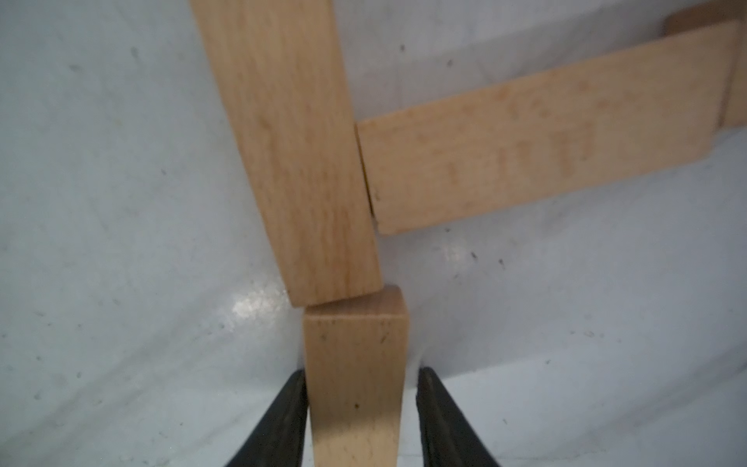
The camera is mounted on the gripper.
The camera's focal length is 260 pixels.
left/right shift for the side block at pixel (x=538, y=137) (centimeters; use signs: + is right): +3.7
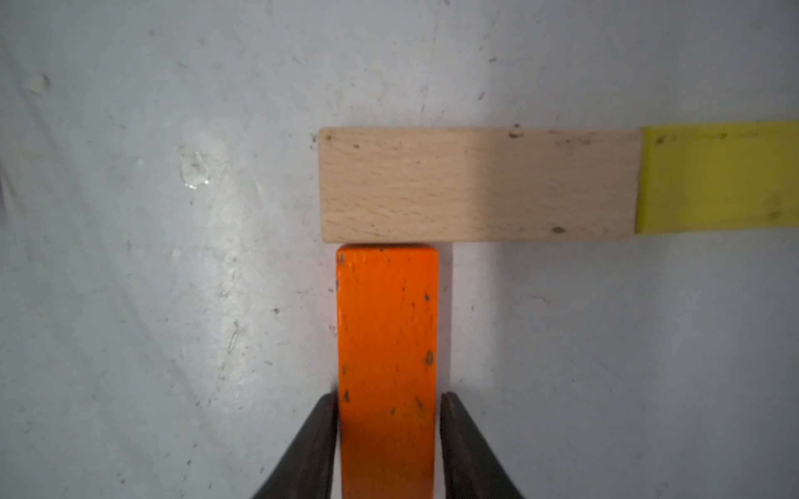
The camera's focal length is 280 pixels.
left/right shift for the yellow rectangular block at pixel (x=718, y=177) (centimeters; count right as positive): +9.1
